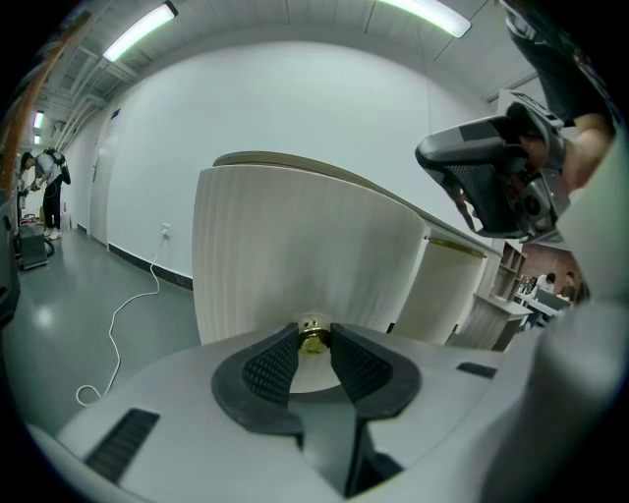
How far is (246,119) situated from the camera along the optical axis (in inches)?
28.61

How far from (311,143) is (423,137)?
0.780 m

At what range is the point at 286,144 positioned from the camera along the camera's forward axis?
0.768 meters

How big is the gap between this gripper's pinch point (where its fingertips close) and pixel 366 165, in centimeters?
93.2

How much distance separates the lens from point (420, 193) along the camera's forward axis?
814 mm

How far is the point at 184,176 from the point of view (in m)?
0.796

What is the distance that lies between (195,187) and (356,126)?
112.8 cm

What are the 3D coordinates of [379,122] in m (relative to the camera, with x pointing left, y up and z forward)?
(-0.420, 0.820, 0.723)

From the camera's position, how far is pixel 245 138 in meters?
0.756

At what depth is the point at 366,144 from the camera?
760 mm

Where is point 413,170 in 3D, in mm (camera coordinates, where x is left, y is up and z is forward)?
(-642, 519, 784)

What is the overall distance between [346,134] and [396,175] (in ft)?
1.307

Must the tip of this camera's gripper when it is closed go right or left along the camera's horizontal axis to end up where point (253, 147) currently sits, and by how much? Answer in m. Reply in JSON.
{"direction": "left", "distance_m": 0.384}

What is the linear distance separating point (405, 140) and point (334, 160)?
511 millimetres

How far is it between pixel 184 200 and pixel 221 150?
44.2 cm

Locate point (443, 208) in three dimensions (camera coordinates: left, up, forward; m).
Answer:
(-0.919, 0.296, 0.831)

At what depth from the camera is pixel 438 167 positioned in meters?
0.093

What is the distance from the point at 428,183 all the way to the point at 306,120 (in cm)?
89.2

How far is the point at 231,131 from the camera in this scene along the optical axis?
74.2 centimetres

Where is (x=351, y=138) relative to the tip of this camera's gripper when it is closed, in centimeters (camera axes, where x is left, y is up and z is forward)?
(-21.8, 73.3, 64.4)

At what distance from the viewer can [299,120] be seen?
73.3 centimetres
